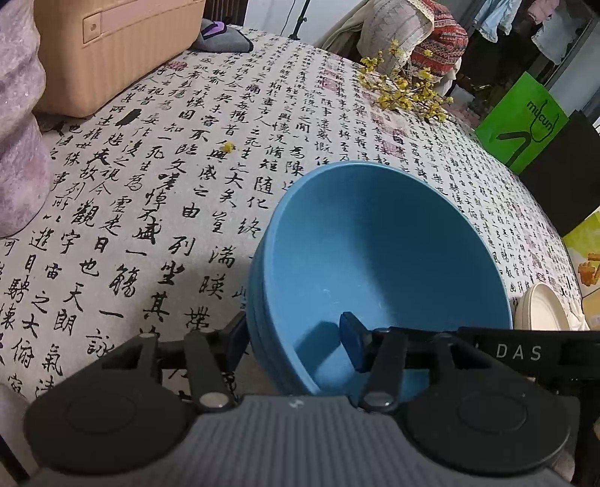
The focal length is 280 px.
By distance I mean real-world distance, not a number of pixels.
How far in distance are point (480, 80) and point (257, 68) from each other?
3900 mm

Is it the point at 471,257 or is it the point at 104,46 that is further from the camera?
the point at 104,46

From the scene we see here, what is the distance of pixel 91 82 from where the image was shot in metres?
0.21

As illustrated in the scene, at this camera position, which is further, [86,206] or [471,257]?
[86,206]

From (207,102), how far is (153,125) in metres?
0.09

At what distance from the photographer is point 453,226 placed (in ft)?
0.54

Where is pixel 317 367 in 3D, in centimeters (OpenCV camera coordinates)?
(1.1, 6.5, 14.5)

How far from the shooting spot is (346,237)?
0.594ft

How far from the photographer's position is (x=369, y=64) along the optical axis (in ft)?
1.89

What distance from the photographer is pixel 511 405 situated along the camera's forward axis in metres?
0.05

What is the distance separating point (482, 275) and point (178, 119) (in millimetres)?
351

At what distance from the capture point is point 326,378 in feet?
0.47

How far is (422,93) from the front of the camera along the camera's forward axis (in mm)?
512

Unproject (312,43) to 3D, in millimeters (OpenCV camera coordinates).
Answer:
(91, -1318, 1444)

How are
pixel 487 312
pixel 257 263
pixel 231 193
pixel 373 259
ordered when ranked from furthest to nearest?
pixel 231 193 > pixel 373 259 > pixel 487 312 > pixel 257 263

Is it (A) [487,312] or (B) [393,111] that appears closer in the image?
(A) [487,312]

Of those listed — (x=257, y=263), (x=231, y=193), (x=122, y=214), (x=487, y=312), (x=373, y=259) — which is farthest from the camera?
(x=231, y=193)

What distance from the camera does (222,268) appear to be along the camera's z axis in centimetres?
22.5

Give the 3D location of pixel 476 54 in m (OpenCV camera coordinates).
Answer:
(2.191, -2.384, 2.278)

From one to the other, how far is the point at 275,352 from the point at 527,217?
742 mm

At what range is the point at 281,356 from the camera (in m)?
0.09

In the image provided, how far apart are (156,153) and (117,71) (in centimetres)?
14.2

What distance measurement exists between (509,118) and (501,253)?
1.505 ft
